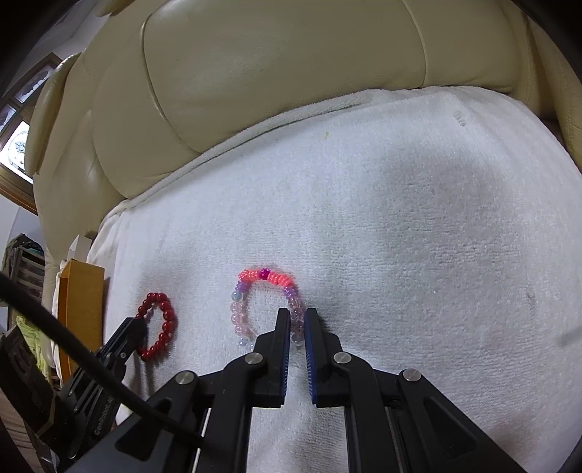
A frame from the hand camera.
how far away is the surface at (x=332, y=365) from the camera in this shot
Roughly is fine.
Approximately 7 cm.
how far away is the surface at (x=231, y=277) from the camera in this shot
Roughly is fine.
Approximately 15 cm.
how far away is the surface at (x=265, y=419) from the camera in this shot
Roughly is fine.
Approximately 11 cm.
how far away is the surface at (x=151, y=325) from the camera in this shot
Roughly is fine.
Approximately 17 cm.
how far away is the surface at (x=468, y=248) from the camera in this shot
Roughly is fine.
Approximately 9 cm.
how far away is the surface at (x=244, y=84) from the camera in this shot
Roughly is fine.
Approximately 16 cm.
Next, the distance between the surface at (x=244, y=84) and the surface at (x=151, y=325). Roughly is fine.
Approximately 24 cm.
